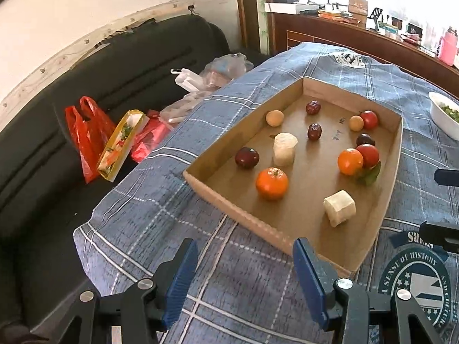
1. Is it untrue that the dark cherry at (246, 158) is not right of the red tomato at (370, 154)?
no
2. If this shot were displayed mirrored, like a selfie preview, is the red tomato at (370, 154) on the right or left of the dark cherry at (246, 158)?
left
